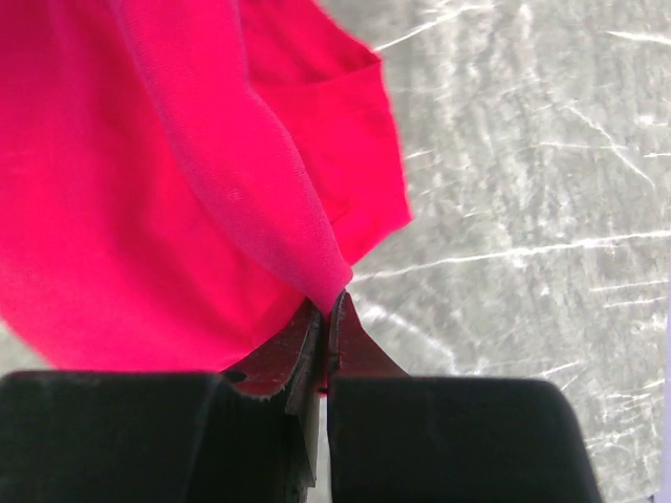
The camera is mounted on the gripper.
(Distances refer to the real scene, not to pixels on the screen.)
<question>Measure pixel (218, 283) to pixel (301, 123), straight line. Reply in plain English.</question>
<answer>The 3D distance between pixel (218, 283) and pixel (301, 123) comes to 3.7 inches.</answer>
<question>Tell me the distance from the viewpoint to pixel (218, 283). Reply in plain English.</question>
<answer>The distance from the camera to pixel (218, 283) is 8.3 inches.</answer>
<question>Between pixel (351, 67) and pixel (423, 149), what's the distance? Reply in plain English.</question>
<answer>The real-world distance between pixel (351, 67) and pixel (423, 149) is approximately 2.6 inches.</answer>
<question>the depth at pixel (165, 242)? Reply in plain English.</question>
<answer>Looking through the camera, pixel (165, 242) is about 8.0 inches away.</answer>
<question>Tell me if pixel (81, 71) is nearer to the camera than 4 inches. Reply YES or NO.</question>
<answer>NO</answer>
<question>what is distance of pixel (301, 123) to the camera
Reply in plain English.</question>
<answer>Seen from the camera, pixel (301, 123) lies at a depth of 8.6 inches.</answer>
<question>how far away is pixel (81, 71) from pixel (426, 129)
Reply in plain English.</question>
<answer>Between pixel (426, 129) and pixel (81, 71), the distance is 7.1 inches.</answer>
